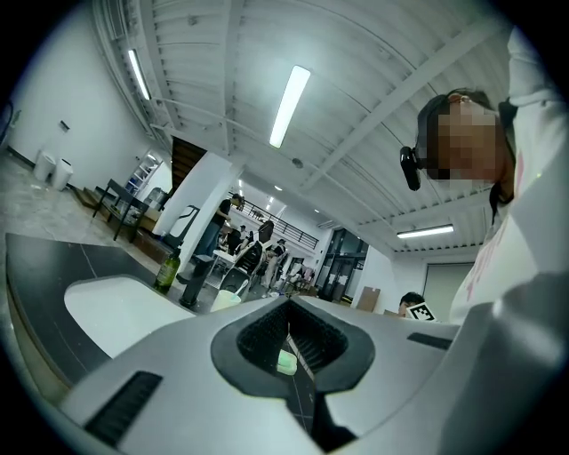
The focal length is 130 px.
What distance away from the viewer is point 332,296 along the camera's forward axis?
17.391ft

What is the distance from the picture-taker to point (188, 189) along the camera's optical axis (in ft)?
8.49

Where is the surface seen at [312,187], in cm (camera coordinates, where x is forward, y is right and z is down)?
(295.5, 59.9, -94.2)

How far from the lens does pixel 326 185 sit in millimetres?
2677

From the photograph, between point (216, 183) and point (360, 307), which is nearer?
point (216, 183)

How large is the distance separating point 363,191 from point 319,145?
47.78 inches

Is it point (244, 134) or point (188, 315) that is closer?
point (188, 315)

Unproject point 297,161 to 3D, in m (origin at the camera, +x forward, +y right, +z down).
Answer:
(1.936, 0.172, -1.050)

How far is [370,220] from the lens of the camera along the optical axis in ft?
9.97

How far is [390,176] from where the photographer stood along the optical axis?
5.671 ft

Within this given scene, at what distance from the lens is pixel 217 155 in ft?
9.31

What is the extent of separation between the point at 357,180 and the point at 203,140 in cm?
355.5

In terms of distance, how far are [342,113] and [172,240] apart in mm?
3709

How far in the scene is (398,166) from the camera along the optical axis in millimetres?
1505

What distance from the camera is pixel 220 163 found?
286.9cm

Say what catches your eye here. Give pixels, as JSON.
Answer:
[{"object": "soap", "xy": [287, 360]}]

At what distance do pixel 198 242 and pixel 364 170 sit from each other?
130.74 inches

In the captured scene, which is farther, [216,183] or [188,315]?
[216,183]
